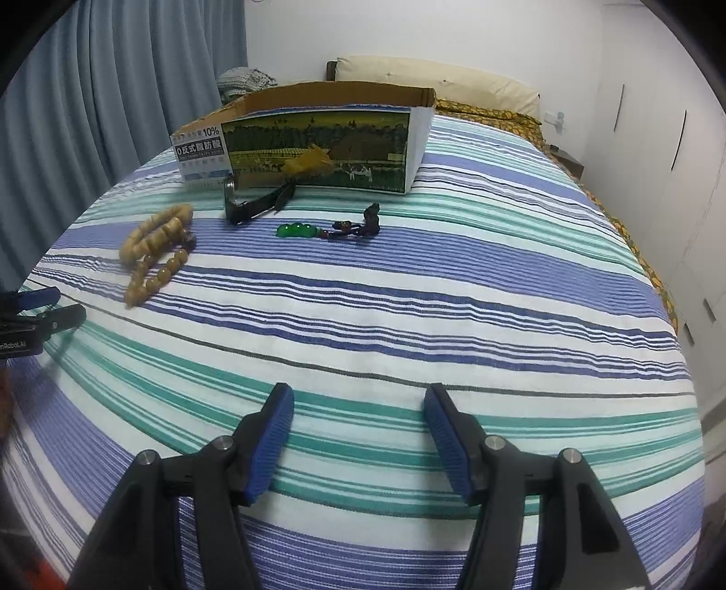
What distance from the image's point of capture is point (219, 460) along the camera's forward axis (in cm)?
6.5

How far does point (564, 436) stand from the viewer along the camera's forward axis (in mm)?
100

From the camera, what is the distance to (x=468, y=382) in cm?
12.4

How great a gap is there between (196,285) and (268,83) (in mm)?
2511

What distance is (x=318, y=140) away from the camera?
0.211 meters

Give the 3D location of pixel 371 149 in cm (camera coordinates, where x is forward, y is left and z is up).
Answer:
(21.0, -1.2, 14.2)

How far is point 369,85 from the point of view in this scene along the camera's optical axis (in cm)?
29.5

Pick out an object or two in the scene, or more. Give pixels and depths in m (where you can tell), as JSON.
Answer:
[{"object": "watch", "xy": [254, 204], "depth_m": 0.210}, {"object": "wooden bracelets", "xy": [154, 245]}, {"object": "orange cover", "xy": [490, 108], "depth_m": 1.519}, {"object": "green charm", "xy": [297, 230], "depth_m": 0.198}]

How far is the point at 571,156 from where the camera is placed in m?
1.623

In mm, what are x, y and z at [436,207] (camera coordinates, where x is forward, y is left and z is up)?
(223, -69, 93)

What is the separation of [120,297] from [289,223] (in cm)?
15.6

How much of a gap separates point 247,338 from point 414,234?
13.6 centimetres

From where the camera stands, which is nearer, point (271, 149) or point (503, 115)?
point (271, 149)

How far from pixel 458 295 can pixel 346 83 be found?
0.355m

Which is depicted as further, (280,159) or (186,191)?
(186,191)

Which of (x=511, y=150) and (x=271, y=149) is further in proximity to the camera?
(x=511, y=150)

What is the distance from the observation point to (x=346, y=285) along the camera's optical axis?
0.166 metres

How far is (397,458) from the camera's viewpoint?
103 millimetres
